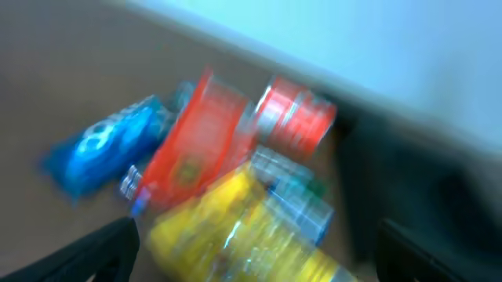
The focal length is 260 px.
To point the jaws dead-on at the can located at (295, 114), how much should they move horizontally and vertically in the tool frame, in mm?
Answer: right by 58; down by 49
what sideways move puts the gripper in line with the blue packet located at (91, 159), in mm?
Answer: left by 143
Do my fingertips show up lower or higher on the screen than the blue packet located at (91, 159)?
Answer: lower
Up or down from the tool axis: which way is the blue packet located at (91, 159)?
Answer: down
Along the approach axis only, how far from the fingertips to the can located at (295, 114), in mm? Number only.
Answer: 261
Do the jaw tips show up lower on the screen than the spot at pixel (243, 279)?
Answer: no
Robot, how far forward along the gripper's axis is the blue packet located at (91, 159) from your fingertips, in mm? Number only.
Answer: 124
